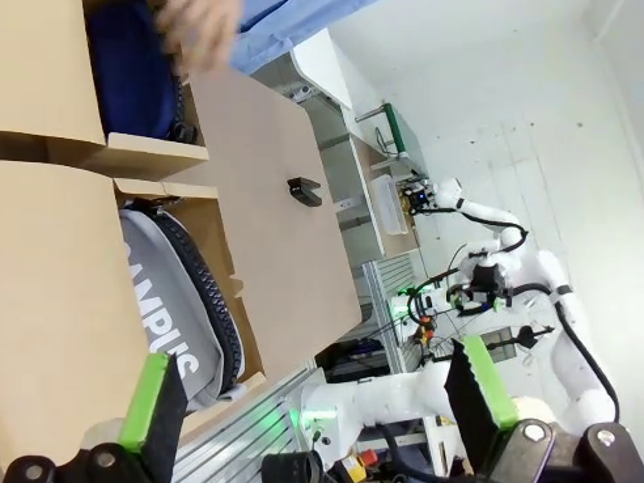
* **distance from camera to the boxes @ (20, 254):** 27.1 centimetres
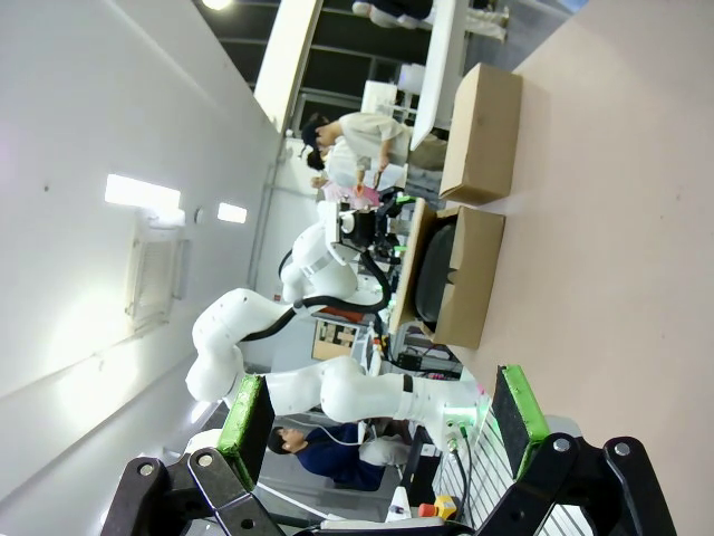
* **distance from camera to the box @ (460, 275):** 67.5 centimetres
